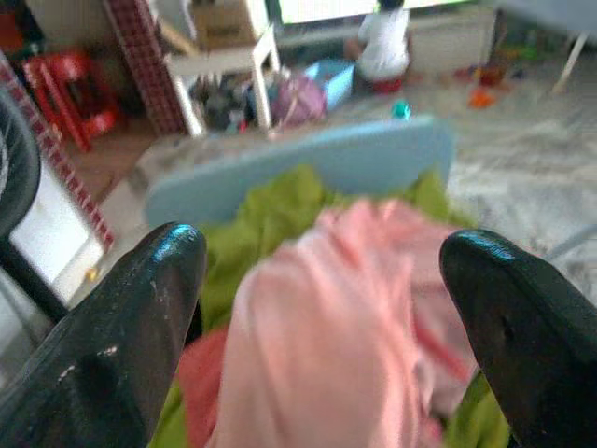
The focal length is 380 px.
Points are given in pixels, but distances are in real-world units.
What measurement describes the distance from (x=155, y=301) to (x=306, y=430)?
0.409 ft

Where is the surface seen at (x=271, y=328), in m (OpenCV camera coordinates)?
(-0.015, 0.053, 0.194)

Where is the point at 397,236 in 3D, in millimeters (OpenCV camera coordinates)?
(81, 9, 315)

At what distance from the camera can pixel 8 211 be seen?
0.475 m

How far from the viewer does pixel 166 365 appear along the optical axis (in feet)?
0.250

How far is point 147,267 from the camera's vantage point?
0.234ft

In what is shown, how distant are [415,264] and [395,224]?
0.175ft

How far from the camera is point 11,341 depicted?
3.059 ft

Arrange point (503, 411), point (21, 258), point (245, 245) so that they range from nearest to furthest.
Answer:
point (503, 411)
point (245, 245)
point (21, 258)

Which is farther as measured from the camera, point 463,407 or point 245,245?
point 245,245

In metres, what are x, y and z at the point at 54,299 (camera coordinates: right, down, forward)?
(-0.453, 0.135, 0.681)

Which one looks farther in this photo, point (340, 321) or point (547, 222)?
point (547, 222)

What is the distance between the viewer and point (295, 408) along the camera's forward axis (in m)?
0.168

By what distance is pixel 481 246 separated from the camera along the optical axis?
83 millimetres

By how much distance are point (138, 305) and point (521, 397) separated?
72 mm

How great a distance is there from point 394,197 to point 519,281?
332 mm

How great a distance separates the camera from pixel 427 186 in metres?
0.384

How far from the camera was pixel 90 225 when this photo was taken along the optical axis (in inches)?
46.66

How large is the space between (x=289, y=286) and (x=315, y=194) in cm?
17.0

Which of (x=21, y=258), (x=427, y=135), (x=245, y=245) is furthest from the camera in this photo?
(x=21, y=258)

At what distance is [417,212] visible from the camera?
0.349 m

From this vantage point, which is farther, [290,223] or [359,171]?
[359,171]

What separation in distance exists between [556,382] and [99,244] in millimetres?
1362
